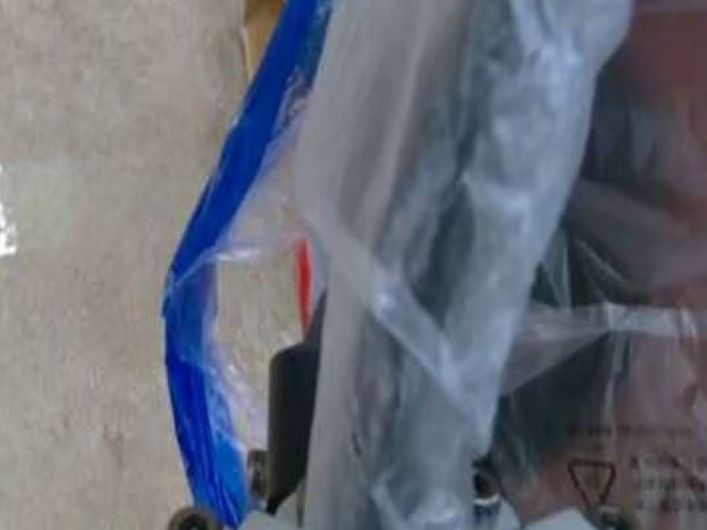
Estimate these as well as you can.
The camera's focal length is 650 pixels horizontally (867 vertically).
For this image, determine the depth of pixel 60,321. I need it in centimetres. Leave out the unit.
41.1
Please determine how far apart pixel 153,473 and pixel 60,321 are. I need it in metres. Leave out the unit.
0.100
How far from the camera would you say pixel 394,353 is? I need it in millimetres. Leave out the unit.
74
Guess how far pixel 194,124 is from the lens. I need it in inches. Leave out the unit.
17.5
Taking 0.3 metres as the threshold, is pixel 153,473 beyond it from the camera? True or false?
True.
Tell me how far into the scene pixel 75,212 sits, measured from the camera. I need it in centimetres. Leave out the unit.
41.7
